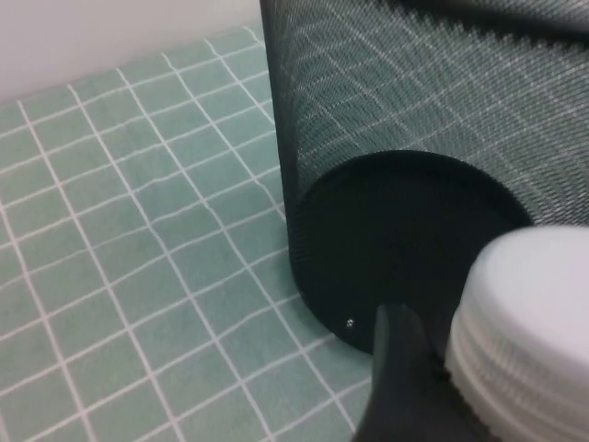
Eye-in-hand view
Let me know the depth of the spot at pixel 178,402. [metres]
=> 0.365 metres
How far does the camera sit from the spot at pixel 282,302? [metres]
=> 0.406 metres
Who is nearer to the camera, the spot at pixel 76,119 or the spot at pixel 326,400?
=> The spot at pixel 326,400
what depth is the spot at pixel 279,290 at
[metres]
=> 0.412 metres
hey which is further back, the spot at pixel 79,335 or the spot at pixel 399,399
=> The spot at pixel 79,335
how far between the spot at pixel 282,302 and the spot at pixel 279,290
[metres]
=> 0.010 metres
